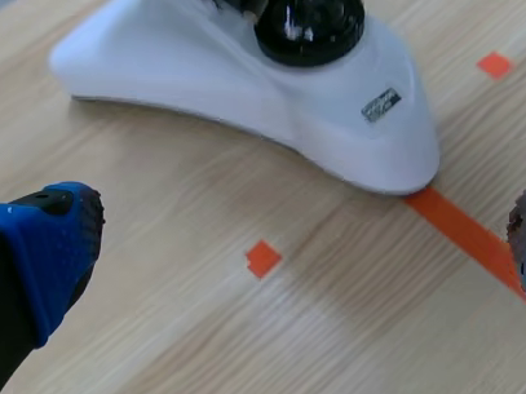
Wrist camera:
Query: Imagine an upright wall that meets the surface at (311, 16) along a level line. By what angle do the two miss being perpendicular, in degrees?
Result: 14
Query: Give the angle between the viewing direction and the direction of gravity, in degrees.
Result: 32
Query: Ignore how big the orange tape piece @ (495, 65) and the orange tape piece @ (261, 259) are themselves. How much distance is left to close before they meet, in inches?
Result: 7.7
